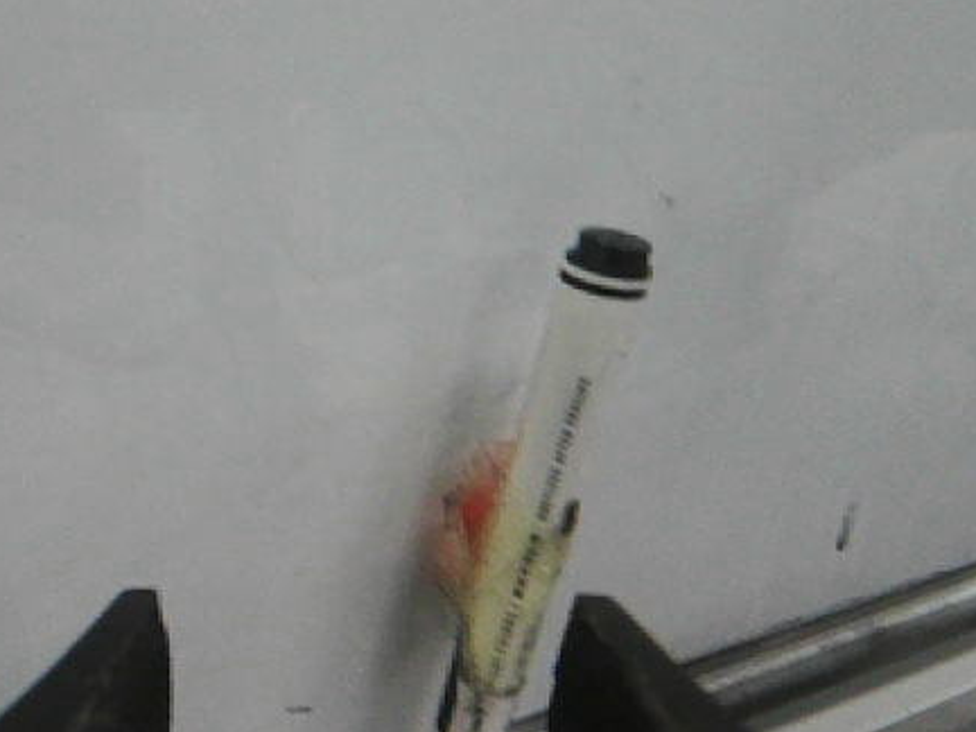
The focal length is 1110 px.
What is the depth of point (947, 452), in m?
0.31
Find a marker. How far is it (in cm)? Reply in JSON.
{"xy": [604, 274], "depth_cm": 18.6}
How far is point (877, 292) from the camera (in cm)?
26.1
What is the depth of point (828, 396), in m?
0.27
